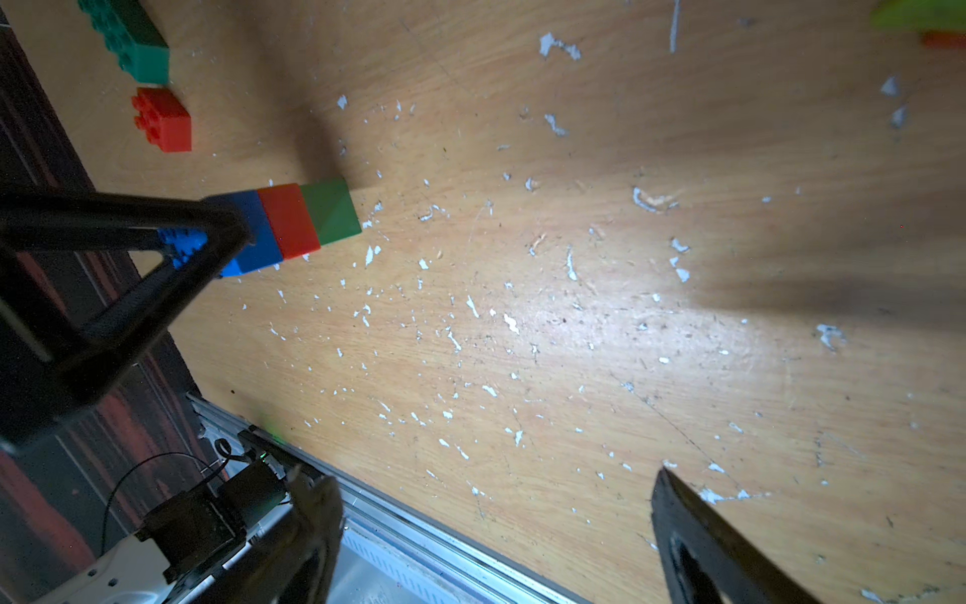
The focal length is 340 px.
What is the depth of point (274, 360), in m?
0.363
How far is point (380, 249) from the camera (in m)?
0.209
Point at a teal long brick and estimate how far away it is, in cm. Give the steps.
Position in the image: (133, 40)
Opposite edges: (109, 51), (151, 22)
Size in pixels = √((151 − 109)² + (51 − 22)²) = 51 px
Physical size ≈ 3.7 cm
Depth = focal length × physical size / size in pixels = 340 × 3.7 / 51 = 24.7 cm
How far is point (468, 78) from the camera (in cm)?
14.1
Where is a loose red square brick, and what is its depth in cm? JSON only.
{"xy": [162, 119], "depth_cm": 25.8}
